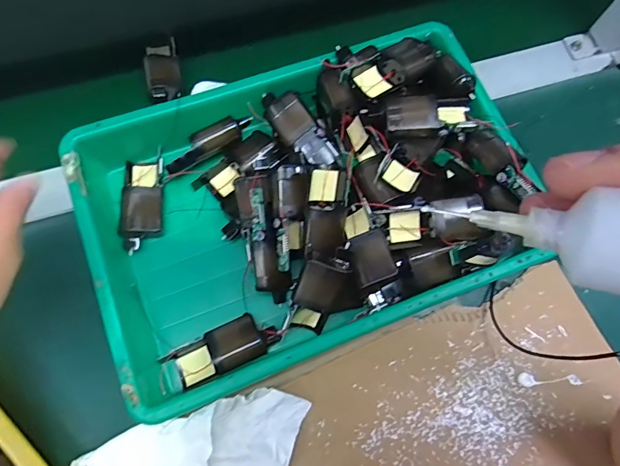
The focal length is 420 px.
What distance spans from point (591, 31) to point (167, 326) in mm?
567

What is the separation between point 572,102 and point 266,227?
0.404m

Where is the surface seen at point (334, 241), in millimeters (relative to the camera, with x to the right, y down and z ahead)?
(21, 8, 357)

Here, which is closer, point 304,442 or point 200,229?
point 304,442

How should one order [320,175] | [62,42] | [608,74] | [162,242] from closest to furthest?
[320,175]
[162,242]
[608,74]
[62,42]

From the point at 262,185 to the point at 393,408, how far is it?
0.219m

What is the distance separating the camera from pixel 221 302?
408 millimetres

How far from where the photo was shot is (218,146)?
0.394 m

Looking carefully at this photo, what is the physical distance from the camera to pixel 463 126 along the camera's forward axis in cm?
34.6

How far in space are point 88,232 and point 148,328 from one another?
9.3 centimetres

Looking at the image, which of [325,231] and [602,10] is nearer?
[325,231]

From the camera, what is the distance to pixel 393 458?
345mm

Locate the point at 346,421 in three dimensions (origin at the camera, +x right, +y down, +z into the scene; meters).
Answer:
(0.031, 0.157, 0.350)

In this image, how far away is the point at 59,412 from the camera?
364mm

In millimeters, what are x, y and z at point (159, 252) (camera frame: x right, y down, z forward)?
(-139, 18, 390)

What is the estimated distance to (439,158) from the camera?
1.225 ft

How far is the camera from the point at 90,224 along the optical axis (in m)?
0.335

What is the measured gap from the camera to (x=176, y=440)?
0.330m

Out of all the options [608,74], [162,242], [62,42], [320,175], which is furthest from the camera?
[62,42]

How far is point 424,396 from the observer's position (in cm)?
36.1

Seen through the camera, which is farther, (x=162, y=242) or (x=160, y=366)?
(x=162, y=242)

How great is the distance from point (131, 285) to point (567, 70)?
518 millimetres

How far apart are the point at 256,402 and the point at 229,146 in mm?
233
